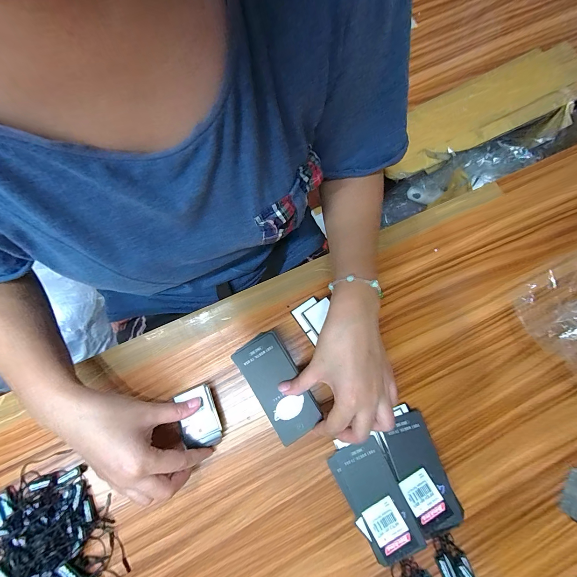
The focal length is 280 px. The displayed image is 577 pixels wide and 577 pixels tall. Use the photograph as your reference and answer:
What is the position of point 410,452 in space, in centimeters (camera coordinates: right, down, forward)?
(13.5, 18.2, 30.8)

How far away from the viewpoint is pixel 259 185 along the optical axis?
0.212m

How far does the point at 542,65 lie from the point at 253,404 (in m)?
0.693

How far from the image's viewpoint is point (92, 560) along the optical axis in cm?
28.6

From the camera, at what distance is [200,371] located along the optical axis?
33.3 centimetres

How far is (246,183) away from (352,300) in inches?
5.43

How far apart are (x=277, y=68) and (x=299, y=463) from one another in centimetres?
35.8

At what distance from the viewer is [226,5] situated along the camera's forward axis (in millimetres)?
134

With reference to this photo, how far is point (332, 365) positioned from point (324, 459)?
0.134m

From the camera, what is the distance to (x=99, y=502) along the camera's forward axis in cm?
29.9

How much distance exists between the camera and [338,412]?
24.8 cm

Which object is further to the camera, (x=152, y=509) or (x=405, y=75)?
(x=152, y=509)

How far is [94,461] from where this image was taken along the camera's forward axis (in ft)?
0.800

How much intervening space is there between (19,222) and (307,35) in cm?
20.9

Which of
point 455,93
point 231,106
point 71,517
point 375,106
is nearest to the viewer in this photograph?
point 231,106

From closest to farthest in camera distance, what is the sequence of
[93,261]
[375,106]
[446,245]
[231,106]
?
[231,106] → [93,261] → [375,106] → [446,245]

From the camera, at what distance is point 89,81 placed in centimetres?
13.8

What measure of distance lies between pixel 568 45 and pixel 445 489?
2.365 feet

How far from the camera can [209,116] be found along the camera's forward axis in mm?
168

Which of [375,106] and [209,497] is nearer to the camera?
[375,106]

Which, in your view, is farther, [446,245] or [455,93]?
[455,93]

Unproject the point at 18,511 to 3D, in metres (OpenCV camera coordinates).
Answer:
(-0.280, 0.231, 0.287)

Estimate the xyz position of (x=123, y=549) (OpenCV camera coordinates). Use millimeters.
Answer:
(-173, 272, 289)
